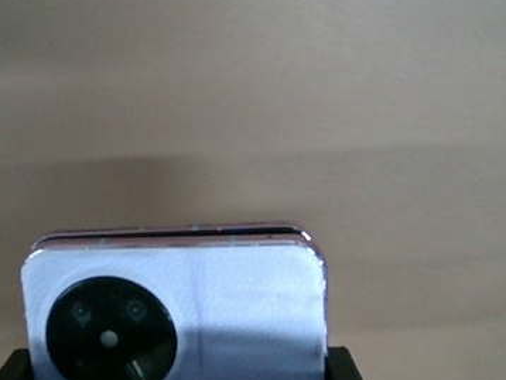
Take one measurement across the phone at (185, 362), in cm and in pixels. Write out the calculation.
Physical span ≈ 7.1 cm
Edge pixels: (31, 362), (324, 362)
Span in the image = 324 - 31 = 293 px
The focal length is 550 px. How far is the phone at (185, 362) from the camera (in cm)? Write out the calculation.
Distance = focal length × physical span / span in the image = 550 × 7.1 / 293 = 13.3 cm
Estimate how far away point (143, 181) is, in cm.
22.5
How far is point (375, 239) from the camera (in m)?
0.24
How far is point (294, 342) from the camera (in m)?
0.13
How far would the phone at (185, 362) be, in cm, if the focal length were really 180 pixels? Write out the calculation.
Distance = focal length × physical span / span in the image = 180 × 7.1 / 293 = 4.4 cm
